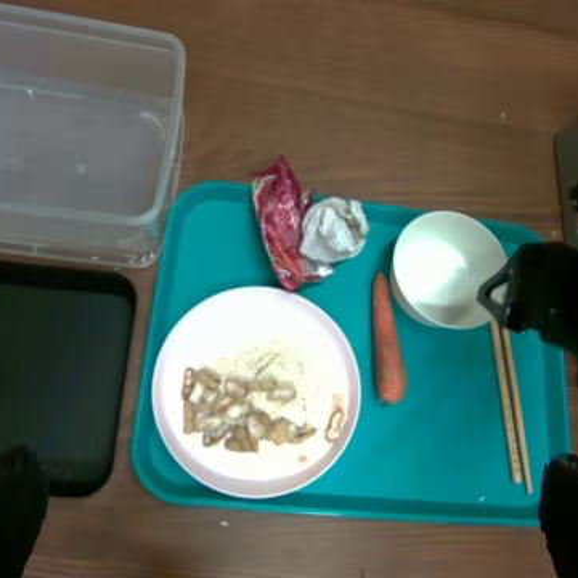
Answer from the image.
Can you tell me the distance from the gripper's fingers to the plate at (249, 315)?
Answer:
About 399 millimetres
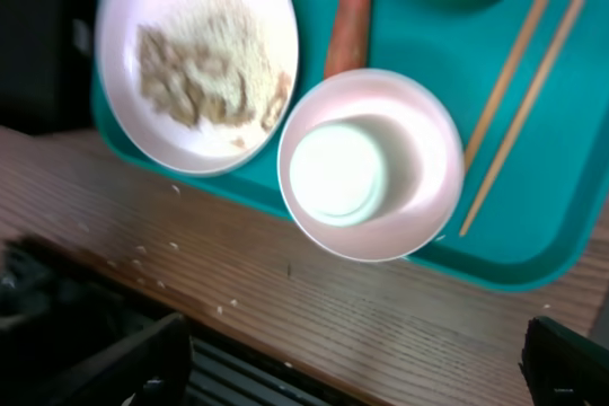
Can you tell me the distance from the gripper's fingers to the thin wooden chopstick at (484, 195)?
Answer:
About 190 millimetres
